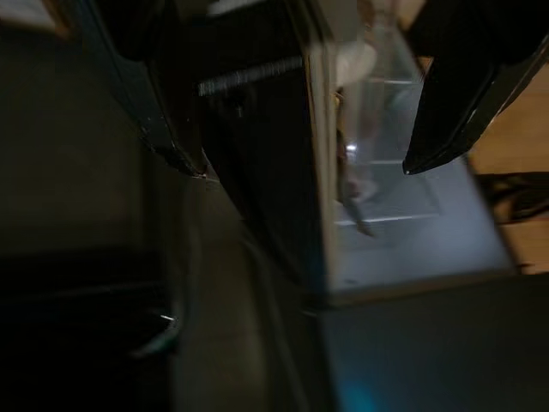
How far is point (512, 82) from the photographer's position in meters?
0.07

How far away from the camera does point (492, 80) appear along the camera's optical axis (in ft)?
0.22

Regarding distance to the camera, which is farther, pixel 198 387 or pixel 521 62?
pixel 198 387

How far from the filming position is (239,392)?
0.85 metres

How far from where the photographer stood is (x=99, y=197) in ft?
1.66

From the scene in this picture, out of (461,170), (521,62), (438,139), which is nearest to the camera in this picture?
(521,62)

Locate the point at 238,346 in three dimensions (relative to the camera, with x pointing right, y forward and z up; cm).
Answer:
(-9.5, 87.9, -34.6)

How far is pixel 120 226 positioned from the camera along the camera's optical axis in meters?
0.50

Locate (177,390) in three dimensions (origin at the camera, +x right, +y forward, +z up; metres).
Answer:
(-0.240, 0.841, -0.443)

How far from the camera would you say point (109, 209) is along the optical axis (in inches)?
19.73

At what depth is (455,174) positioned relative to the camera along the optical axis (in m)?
0.83

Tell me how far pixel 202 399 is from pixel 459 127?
939mm

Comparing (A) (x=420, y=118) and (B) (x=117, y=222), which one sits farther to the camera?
(B) (x=117, y=222)

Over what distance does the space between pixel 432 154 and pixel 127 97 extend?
0.08 meters

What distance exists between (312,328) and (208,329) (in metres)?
0.41

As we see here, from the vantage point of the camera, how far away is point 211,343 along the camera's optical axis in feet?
2.89

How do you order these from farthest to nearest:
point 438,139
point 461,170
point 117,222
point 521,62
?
point 461,170, point 117,222, point 438,139, point 521,62

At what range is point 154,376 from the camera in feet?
2.74

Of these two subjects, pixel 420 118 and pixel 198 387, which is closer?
pixel 420 118

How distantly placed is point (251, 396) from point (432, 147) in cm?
88.7

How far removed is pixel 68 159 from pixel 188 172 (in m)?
0.51

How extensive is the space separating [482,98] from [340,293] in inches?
23.53

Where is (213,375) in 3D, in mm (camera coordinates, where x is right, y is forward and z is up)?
(-157, 863, -414)
